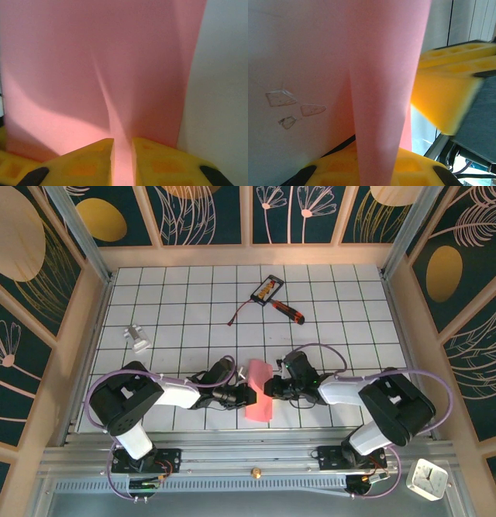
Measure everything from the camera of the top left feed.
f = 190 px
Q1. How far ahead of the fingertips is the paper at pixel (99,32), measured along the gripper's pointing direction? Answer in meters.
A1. approx. 0.027 m

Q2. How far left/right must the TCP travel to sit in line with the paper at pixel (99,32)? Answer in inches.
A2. 0.5 in left

